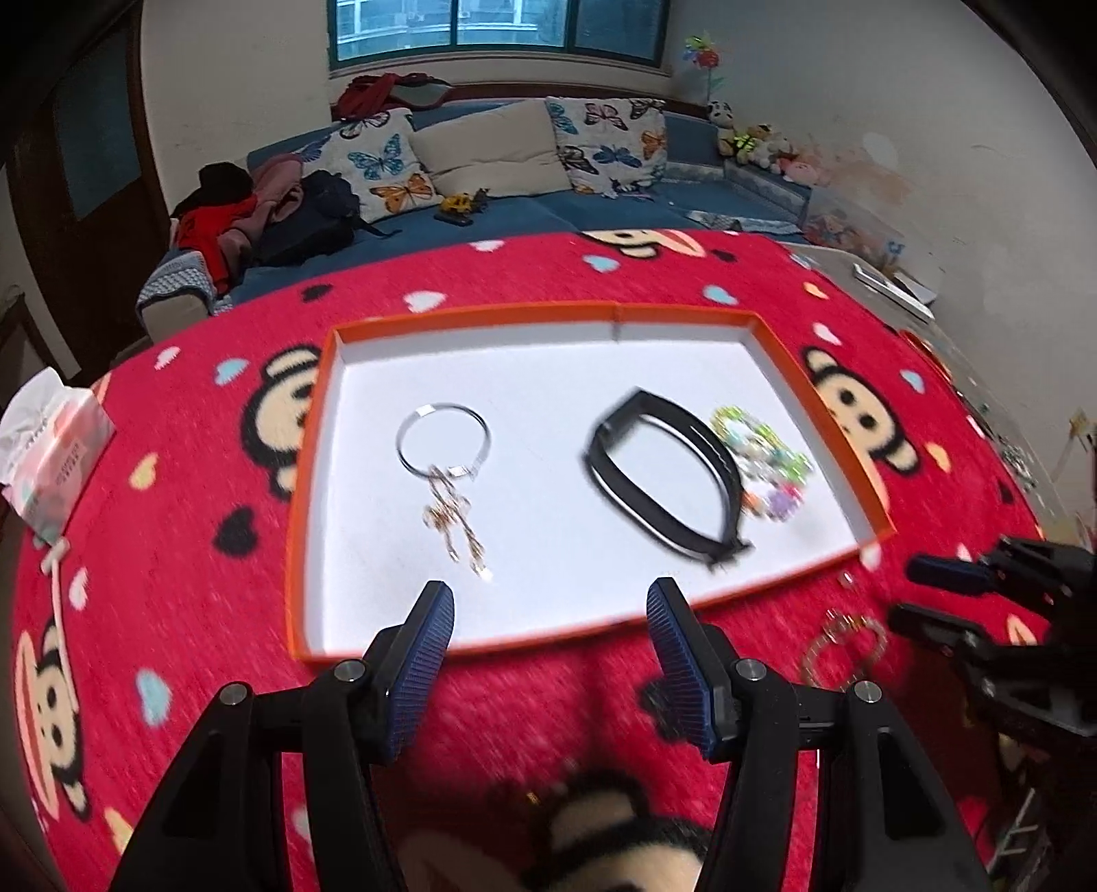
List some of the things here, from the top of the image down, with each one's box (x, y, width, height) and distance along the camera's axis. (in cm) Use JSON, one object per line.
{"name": "butterfly pillow", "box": [546, 97, 121, 99], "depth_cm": 137.6}
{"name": "beige pillow", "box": [411, 99, 160, 98], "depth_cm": 129.7}
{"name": "blue sofa", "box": [141, 99, 656, 241], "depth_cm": 171.1}
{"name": "butterfly pillow", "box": [297, 109, 145, 113], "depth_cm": 109.7}
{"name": "stuffed animal", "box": [777, 158, 48, 29], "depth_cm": 138.5}
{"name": "white orange tray", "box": [287, 303, 605, 359], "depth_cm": 18.8}
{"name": "black wristband", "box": [585, 390, 166, 175], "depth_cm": 20.5}
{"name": "colorful beaded bracelet", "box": [710, 406, 104, 115], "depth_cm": 23.2}
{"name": "gold chain jewelry", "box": [423, 465, 65, 111], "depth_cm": 19.7}
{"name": "gold chain jewelry", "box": [801, 609, 87, 83], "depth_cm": 17.7}

